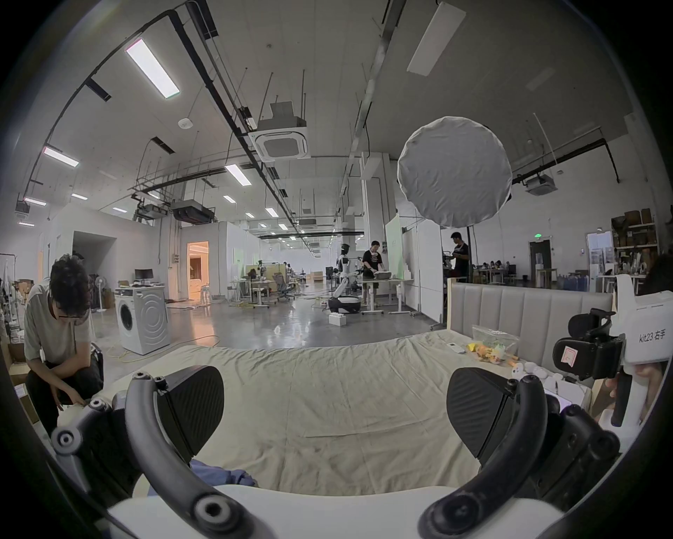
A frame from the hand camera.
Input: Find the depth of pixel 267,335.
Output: Estimated at 293.1 centimetres.
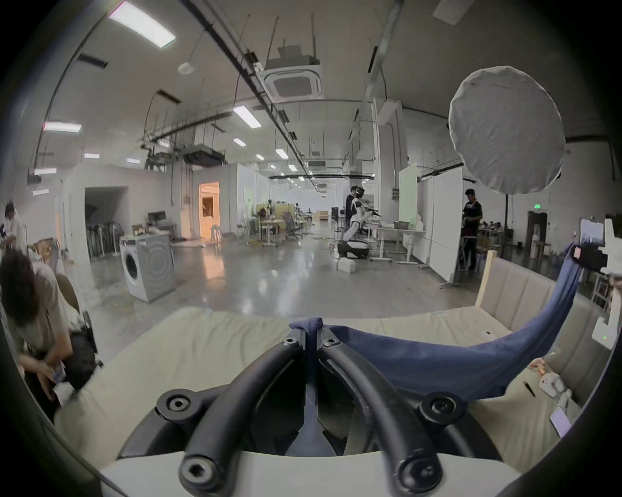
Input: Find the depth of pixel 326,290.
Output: Estimated at 240.5 centimetres.
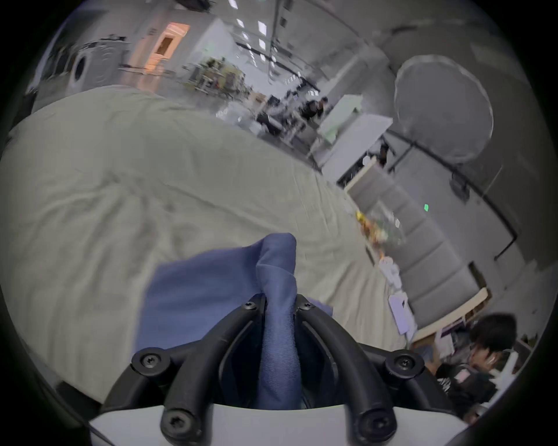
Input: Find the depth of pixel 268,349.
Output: Estimated at 7.0 centimetres.
